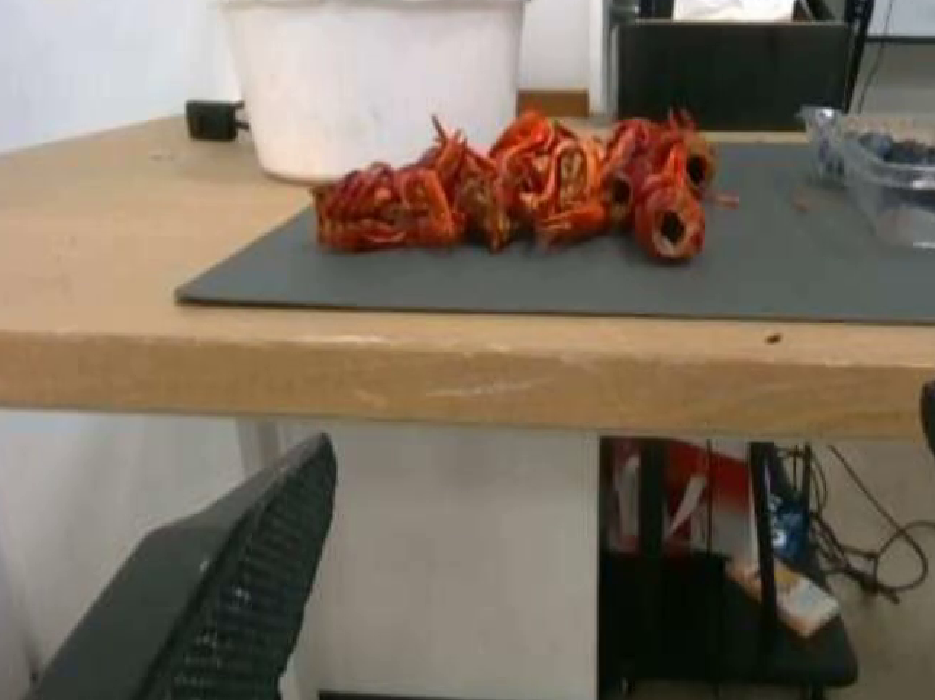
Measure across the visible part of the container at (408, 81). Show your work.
Real size ~ 19.0 cm
Edge pixels: (241, 86), (516, 78)
Apparent size = sqrt((516 - 241)**2 + (86 - 78)**2) = 275 px
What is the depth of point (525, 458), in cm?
102.7
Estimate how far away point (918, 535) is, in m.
1.605
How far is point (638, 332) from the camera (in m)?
0.257
